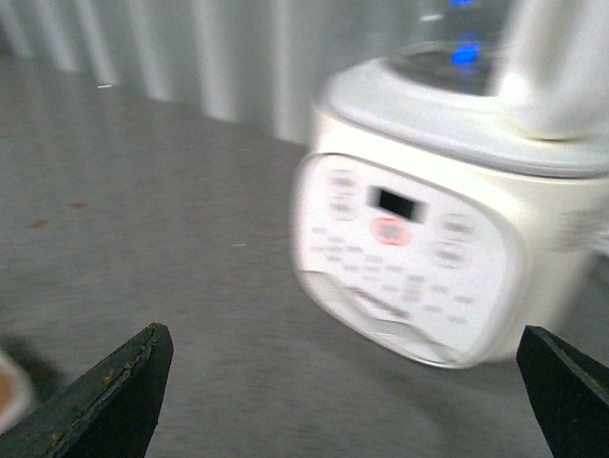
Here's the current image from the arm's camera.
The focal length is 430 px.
The camera depth at the surface at (421, 341) is 281 mm.
Depth comparison of the surface at (544, 0) and the surface at (117, 365): the farther is the surface at (544, 0).
In camera coordinates, the surface at (356, 158) has a depth of 254 mm.
